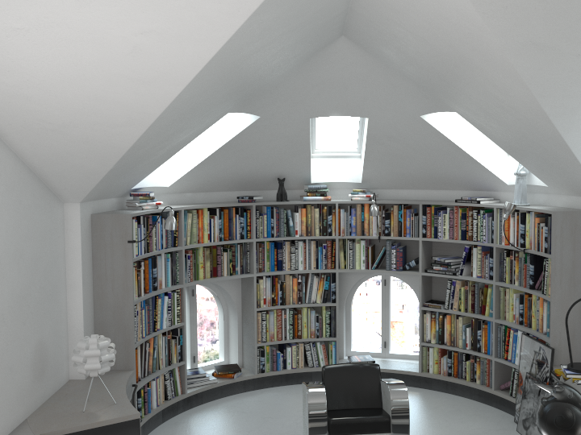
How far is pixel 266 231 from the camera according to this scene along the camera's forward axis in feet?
25.7

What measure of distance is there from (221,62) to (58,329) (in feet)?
9.49

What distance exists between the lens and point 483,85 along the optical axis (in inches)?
184

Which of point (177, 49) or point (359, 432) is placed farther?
point (359, 432)

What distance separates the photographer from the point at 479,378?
24.2 ft

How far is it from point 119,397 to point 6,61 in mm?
2810

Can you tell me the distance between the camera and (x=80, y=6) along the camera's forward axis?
340 centimetres

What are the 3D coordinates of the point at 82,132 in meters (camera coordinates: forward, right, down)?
(4.69, -1.34, -0.55)

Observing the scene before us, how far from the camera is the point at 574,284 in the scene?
6.14m

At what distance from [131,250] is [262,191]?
2221mm

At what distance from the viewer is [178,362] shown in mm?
7172

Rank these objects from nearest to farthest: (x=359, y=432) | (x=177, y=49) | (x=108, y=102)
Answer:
(x=177, y=49)
(x=108, y=102)
(x=359, y=432)

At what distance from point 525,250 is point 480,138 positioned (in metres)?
1.19

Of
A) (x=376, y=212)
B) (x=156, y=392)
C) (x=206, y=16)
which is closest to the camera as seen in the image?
(x=206, y=16)

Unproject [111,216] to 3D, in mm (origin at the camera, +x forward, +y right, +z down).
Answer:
(6229, -1529, -11)

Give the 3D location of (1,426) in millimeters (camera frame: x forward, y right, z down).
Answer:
(4783, -1879, 1362)

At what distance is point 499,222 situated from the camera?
6.99 metres

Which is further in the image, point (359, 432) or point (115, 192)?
point (115, 192)

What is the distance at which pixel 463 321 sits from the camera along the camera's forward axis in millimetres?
7471

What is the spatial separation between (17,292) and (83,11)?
2.37 m

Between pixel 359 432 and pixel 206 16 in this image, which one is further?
pixel 359 432

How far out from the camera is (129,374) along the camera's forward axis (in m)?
6.20

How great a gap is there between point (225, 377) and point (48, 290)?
8.80ft
